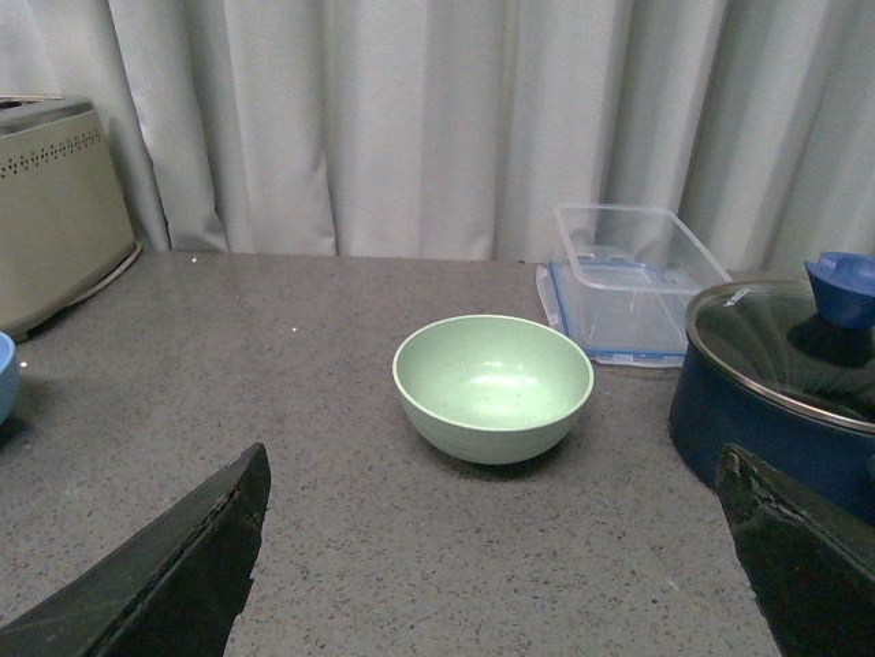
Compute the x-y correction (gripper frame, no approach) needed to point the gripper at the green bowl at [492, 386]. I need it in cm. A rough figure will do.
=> right by 3 cm and down by 18 cm
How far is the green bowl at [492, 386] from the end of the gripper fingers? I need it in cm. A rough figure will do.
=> around 33 cm
